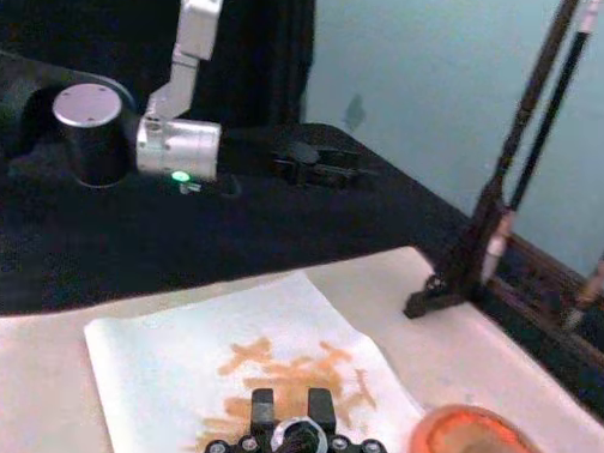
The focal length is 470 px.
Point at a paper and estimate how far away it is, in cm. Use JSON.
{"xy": [177, 372], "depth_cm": 39.4}
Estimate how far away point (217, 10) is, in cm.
32.3
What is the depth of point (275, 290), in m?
0.494
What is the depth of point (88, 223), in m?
0.585
